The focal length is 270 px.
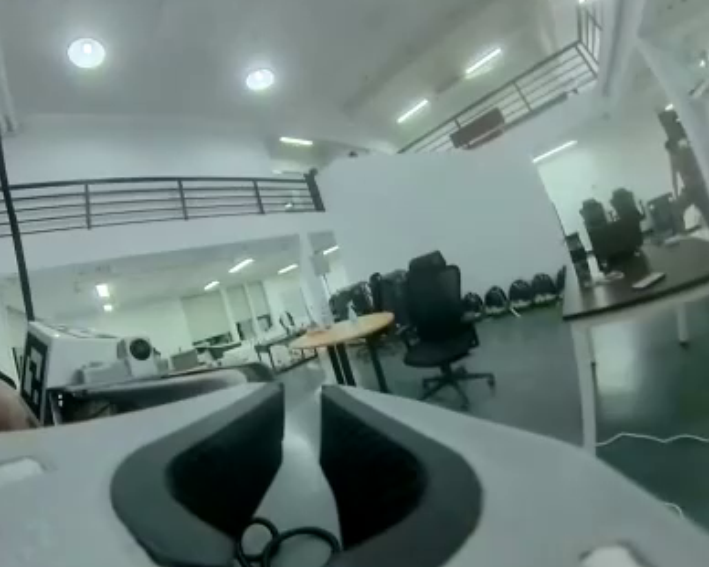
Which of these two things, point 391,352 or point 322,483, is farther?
point 391,352

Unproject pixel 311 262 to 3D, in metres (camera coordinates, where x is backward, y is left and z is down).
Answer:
(-3.477, 0.540, -0.262)

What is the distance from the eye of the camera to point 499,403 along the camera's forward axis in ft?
5.371

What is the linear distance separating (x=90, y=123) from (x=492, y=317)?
508.8 cm

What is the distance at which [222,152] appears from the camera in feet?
9.035

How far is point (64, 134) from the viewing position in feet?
4.983

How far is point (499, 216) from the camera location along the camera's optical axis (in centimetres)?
340.0

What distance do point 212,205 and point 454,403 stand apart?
9.623 ft

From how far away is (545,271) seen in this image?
318.6 centimetres

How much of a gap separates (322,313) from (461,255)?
189.6cm

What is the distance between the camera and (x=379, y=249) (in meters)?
3.715

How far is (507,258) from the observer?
10.988 ft

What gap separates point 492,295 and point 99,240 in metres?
4.422

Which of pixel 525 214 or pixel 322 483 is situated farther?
pixel 525 214

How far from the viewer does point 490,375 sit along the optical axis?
1.976 m

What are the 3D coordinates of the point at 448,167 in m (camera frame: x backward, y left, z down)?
(-3.606, -1.345, -1.557)

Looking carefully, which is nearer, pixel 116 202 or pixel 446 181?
pixel 116 202

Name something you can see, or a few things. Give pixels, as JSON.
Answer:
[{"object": "hose", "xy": [291, 553]}]
